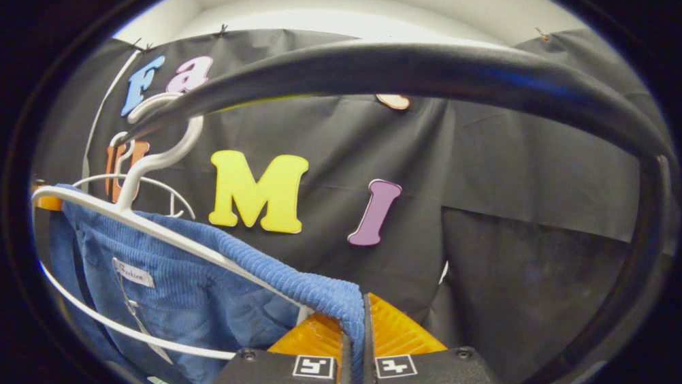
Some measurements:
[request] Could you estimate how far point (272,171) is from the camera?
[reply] The estimated depth of point (272,171) from the camera is 28.6 in.
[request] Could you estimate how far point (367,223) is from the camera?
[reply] The estimated depth of point (367,223) from the camera is 31.0 in.
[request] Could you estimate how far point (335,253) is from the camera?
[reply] The estimated depth of point (335,253) from the camera is 30.8 in.
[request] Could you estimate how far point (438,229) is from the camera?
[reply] The estimated depth of point (438,229) from the camera is 32.1 in.
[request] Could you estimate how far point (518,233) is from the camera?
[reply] The estimated depth of point (518,233) from the camera is 17.3 in.
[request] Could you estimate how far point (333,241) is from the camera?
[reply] The estimated depth of point (333,241) from the camera is 30.6 in.
